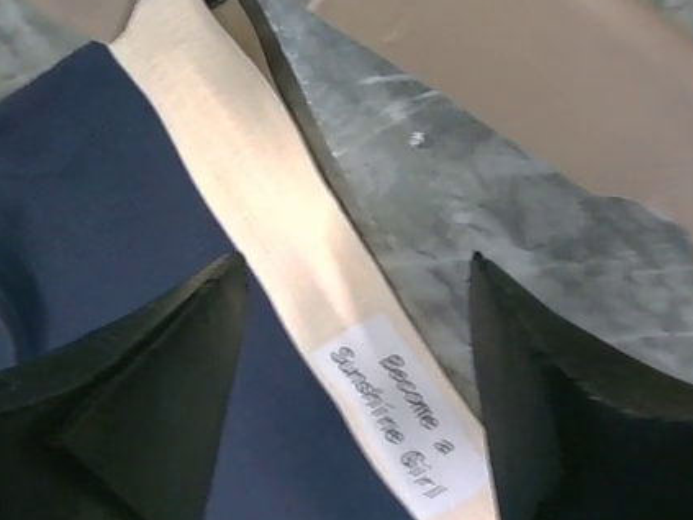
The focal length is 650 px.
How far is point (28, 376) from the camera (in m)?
0.081
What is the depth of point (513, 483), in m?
0.101
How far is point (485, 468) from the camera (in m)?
0.195
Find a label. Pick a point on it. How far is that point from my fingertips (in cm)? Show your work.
Where the fingertips would meet: pixel (353, 273), depth ≈ 14.9 cm
Label: pixel (434, 466), depth ≈ 19.5 cm
Ahead = object depth - fingertip depth = 19.5 - 14.9 = 4.6 cm
Right of the fingertips ≈ 2.3 cm
Down from the fingertips ≈ 6.5 cm
Total distance = sqrt(ahead^2 + right^2 + down^2) = sqrt(4.6^2 + 2.3^2 + 6.5^2) = 8.3 cm
